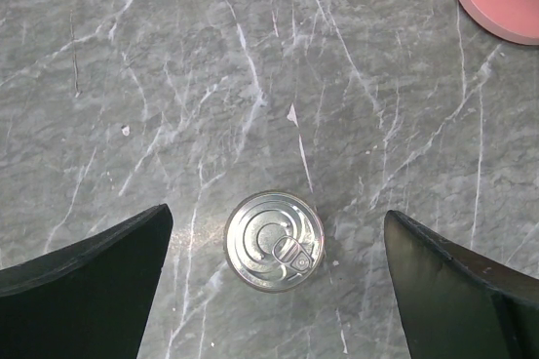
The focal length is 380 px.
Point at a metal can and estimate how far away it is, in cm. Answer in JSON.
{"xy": [274, 232], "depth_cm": 28.3}
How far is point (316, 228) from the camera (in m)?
0.286
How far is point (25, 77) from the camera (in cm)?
40.6
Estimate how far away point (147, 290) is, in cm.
12.9
